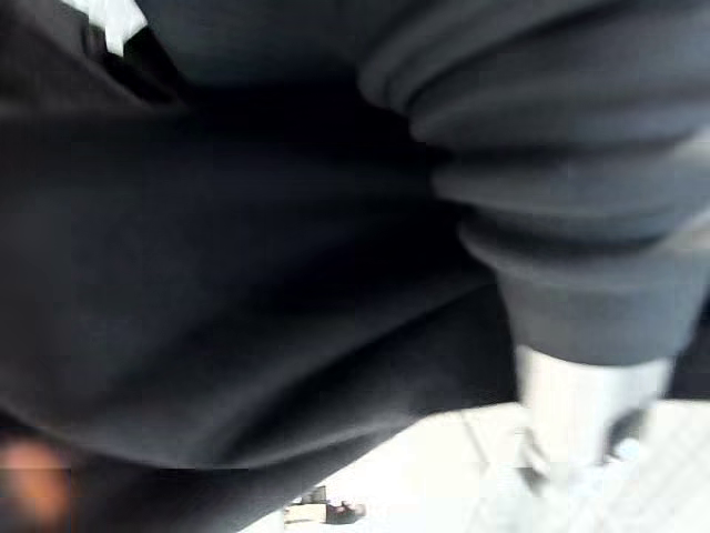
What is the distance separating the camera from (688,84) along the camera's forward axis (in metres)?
0.061

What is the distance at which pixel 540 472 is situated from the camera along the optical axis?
0.320 ft

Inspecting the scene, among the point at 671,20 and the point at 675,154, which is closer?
the point at 671,20

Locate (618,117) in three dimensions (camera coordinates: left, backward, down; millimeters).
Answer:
(-56, -76, -37)

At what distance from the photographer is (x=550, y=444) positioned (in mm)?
89

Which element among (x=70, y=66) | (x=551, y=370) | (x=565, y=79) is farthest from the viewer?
(x=70, y=66)

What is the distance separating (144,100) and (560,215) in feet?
0.499

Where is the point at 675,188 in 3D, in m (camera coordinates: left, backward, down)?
(-0.057, -0.064, -0.018)

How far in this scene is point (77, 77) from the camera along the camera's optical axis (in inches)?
4.69

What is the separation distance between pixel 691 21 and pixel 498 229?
0.056 m

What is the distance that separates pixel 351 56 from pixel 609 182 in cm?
5.9

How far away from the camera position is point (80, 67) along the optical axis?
12.1cm

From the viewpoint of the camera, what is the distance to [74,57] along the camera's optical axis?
0.397 feet

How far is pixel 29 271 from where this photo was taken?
3.65 inches

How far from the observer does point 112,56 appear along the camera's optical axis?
0.150 metres

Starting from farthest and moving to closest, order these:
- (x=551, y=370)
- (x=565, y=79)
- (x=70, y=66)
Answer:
(x=70, y=66), (x=551, y=370), (x=565, y=79)

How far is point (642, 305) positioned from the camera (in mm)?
67

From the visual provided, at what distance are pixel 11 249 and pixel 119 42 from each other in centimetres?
11.5

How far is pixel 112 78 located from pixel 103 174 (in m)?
0.073

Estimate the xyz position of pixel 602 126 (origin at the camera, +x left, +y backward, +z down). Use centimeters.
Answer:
(-5.4, -7.9, -3.6)

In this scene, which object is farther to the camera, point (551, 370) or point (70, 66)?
point (70, 66)

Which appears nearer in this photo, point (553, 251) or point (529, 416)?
point (553, 251)

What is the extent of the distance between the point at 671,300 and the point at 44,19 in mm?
194
